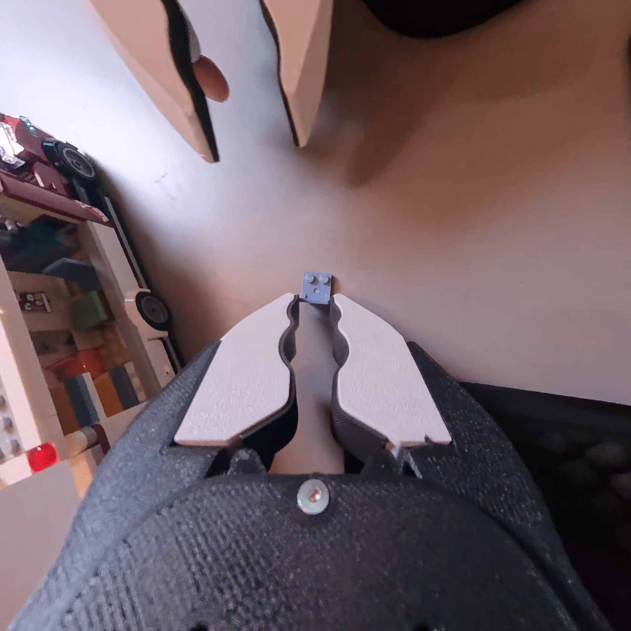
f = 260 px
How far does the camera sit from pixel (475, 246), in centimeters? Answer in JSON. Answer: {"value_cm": 14.0}
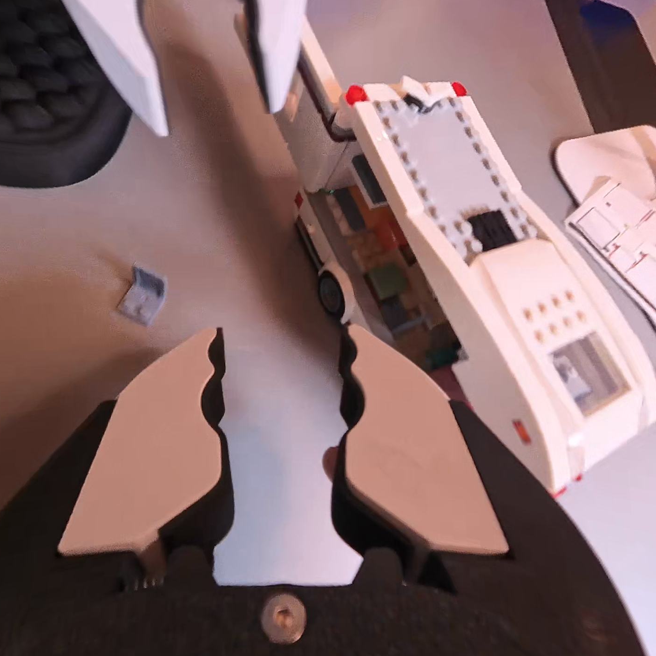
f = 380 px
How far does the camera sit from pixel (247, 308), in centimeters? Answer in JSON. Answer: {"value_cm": 19.2}
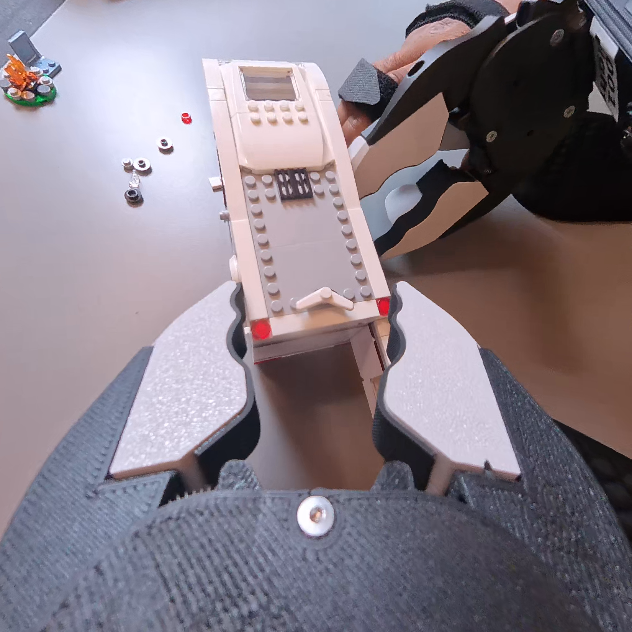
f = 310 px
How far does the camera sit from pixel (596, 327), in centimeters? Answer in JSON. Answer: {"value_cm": 25.5}
